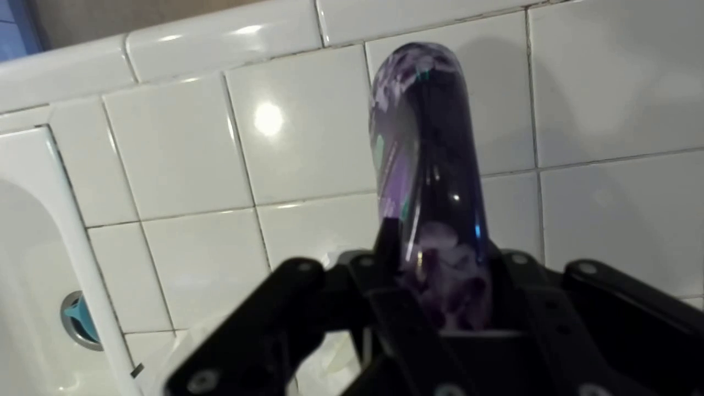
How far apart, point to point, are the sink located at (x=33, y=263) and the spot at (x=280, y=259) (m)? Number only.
0.542
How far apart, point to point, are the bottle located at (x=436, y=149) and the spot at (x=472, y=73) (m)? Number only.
0.164
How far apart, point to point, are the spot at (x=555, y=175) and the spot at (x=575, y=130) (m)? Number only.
0.034
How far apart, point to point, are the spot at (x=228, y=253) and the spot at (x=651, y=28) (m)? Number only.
0.357
